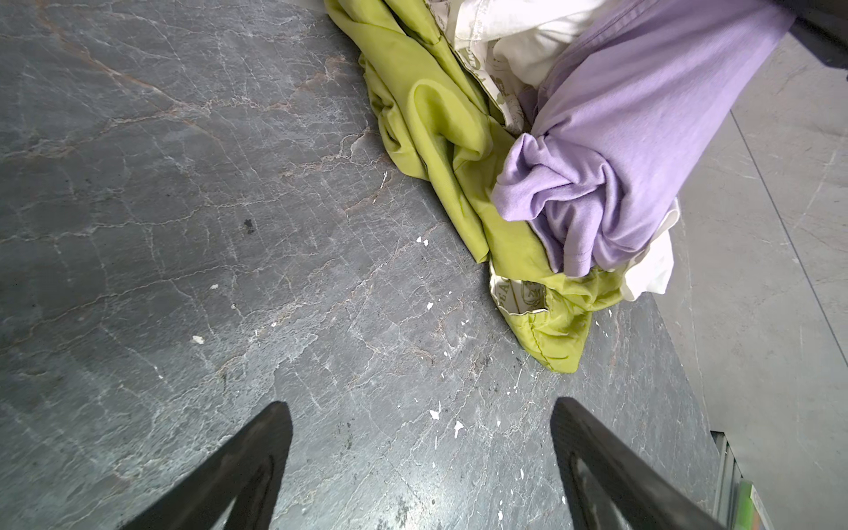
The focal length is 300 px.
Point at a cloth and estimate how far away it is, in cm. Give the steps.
Location: (643, 85)
Opposite edges: (554, 65), (698, 158)
Span in pixels = sqrt((698 - 554)**2 + (158 - 65)**2) = 171 px
Actual span ~ 12.3 cm
Depth = focal length * actual span / span in pixels = 300 * 12.3 / 171 = 21.6 cm
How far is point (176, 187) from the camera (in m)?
0.167
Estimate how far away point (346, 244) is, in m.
0.218
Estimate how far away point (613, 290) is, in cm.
27.4
